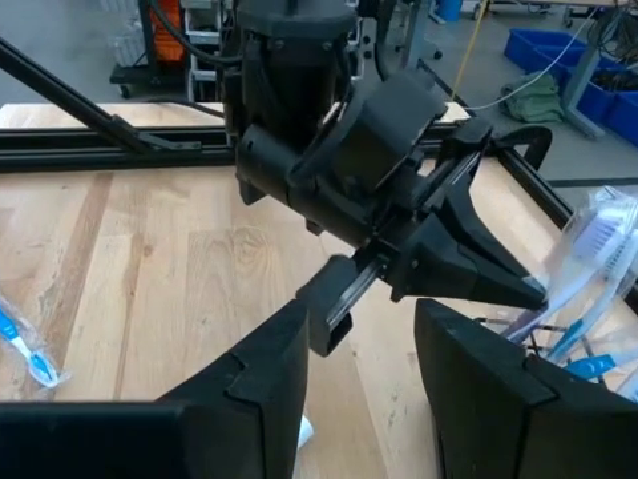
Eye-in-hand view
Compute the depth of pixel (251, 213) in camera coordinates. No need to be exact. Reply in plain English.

I'd estimate 50 centimetres.

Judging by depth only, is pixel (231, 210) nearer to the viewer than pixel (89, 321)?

no

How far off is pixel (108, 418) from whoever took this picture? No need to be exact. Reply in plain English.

Its depth is about 3 centimetres.

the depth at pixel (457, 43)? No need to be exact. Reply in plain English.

360 centimetres, roughly.

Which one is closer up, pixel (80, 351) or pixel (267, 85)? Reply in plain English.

Pixel (267, 85) is closest.

